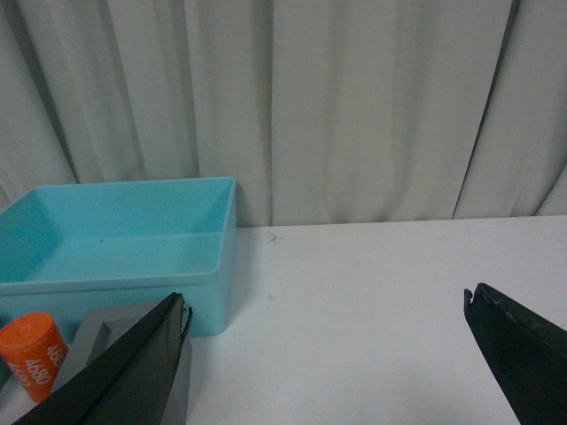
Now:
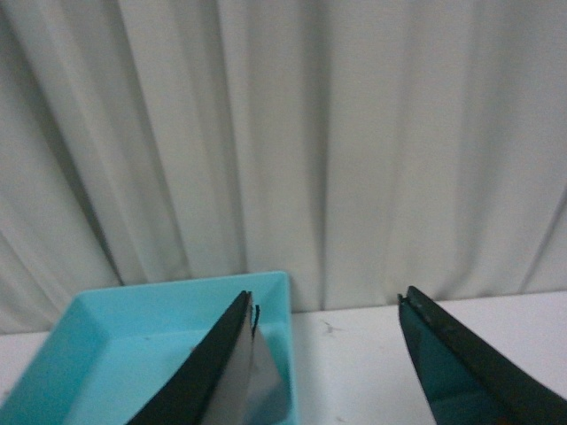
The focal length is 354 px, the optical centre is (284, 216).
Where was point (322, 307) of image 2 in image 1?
[271, 223]
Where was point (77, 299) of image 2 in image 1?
[31, 193]
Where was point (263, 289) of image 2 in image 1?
[212, 194]
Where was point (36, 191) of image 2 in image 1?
out of view
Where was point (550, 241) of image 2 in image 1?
[473, 161]
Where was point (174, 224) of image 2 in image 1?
[131, 122]
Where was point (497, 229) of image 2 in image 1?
[426, 145]
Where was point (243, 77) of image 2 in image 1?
out of view
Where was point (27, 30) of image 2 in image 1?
out of view
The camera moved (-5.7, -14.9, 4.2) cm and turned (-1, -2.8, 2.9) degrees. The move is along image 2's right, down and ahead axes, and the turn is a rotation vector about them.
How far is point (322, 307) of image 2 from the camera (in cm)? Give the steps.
Same point in image 1: (271, 223)
Lens distortion: small
Without the rotation = (271, 223) rotated by (1, 2.8, -2.9) degrees = (289, 217)
Shift in y = 217 − 307 = -90 px
Pixels from centre = 217 − 216 = 1 px
Depth = (focal length × move down − pixels from centre × move ahead) ÷ shift = (354 × (-14.9) − 1 × 4.2) ÷ (-90) = (-5274.6 − 4.2) ÷ (-90) = -5278.8 ÷ (-90) = 58.7 cm
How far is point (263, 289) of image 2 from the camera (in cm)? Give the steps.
Same point in image 1: (212, 194)
Lens distortion: small
Without the rotation = (212, 194) rotated by (1, 2.8, -2.9) degrees = (229, 191)
Shift in y = 191 − 289 = -98 px
Pixels from centre = 191 − 216 = -25 px
Depth = (focal length × move down − pixels from centre × move ahead) ÷ shift = (354 × (-14.9) − (-25) × 4.2) ÷ (-98) = (-5274.6 − (-105)) ÷ (-98) = -5169.6 ÷ (-98) = 52.8 cm
